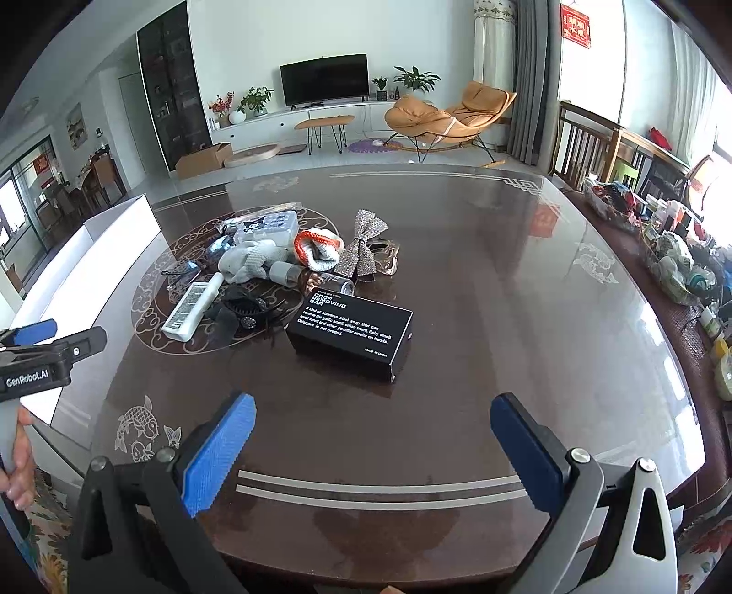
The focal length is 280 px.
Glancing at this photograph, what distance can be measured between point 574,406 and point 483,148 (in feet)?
8.878

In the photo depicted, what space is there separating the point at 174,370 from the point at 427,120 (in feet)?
6.120

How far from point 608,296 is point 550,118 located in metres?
2.303

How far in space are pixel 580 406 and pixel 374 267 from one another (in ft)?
0.918

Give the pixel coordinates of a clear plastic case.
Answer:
[270, 228]

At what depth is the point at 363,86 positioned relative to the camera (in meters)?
2.202

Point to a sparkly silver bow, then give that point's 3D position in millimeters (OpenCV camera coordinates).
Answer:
(361, 246), at (-11, -76, 320)

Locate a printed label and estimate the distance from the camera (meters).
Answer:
[192,306], 0.320 meters

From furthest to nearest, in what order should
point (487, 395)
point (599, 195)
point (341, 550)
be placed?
point (599, 195) → point (487, 395) → point (341, 550)

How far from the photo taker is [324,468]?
207 millimetres

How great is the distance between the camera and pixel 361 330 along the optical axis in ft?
0.849

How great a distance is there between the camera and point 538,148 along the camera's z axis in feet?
6.038

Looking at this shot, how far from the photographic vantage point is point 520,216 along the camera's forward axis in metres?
0.450

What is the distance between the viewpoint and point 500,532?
156 millimetres

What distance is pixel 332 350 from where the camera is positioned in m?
0.257

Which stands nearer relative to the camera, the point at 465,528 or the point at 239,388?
the point at 465,528

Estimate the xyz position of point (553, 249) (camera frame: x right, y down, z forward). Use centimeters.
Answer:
(29.7, -10.3, 37.9)

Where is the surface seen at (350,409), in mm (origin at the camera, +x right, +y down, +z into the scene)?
(-18, 87, 242)

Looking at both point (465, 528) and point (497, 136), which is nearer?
point (465, 528)

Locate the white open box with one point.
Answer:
(92, 274)

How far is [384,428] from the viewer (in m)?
0.228
